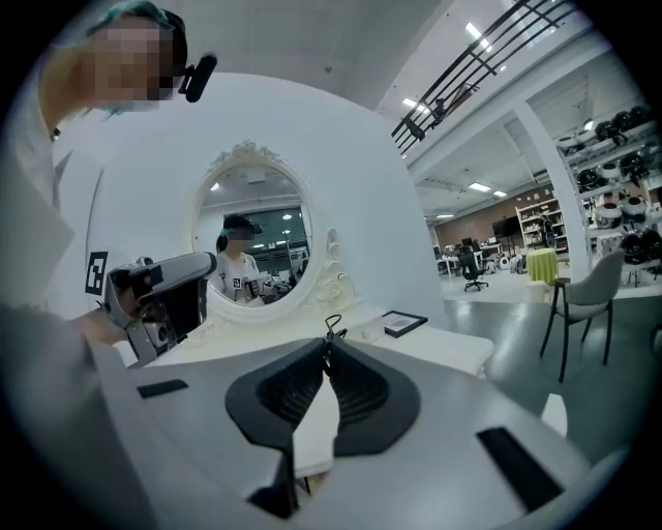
The estimated distance from the surface at (374, 246) to the surface at (298, 171) is 45.5 cm.
The estimated distance from the surface at (308, 236) to the surface at (384, 222) is 36.3 cm.
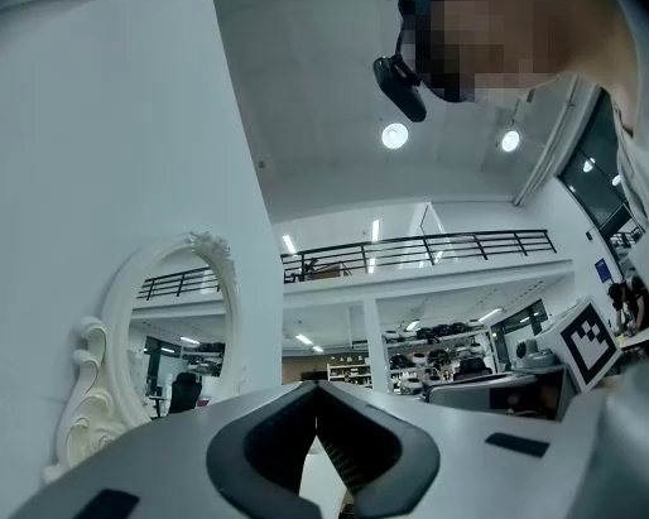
The estimated distance from the surface at (315, 264) to the surface at (345, 212) is 156.2 cm.
The estimated distance from the surface at (186, 250) to the surface at (426, 211) is 514.1 cm.
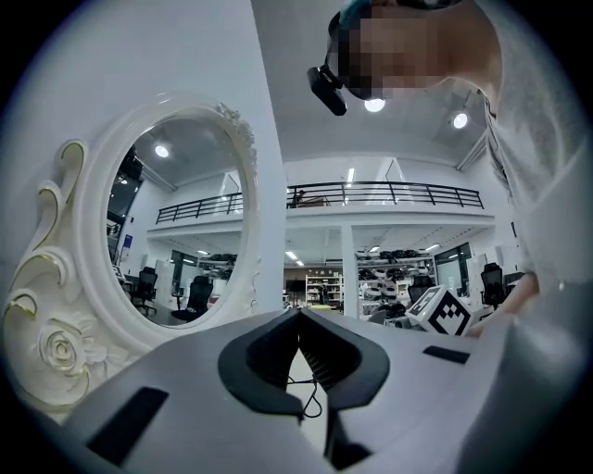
The estimated distance from the surface at (372, 270) to the surface at (309, 155) is 377.1 cm.
The estimated distance from the surface at (301, 173) to the surface at (328, 225) is 241.4 cm.
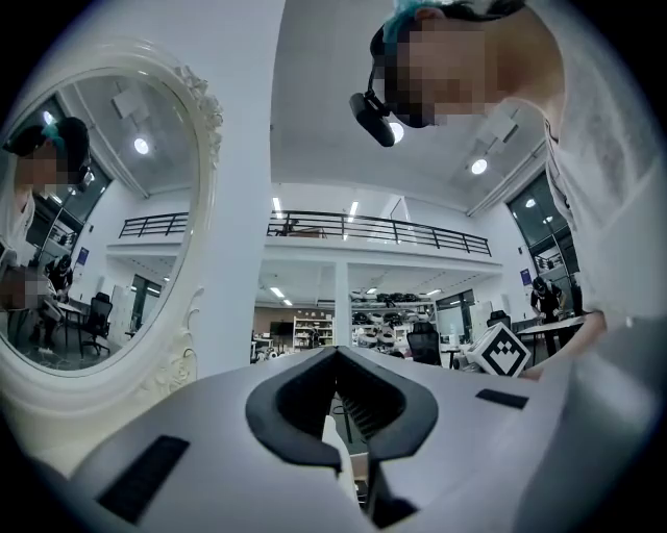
The estimated distance from the surface at (399, 297) to the surface at (422, 220) is 259.5 cm.
The estimated distance from the surface at (345, 246) to the surface at (225, 218) is 275.7 cm.
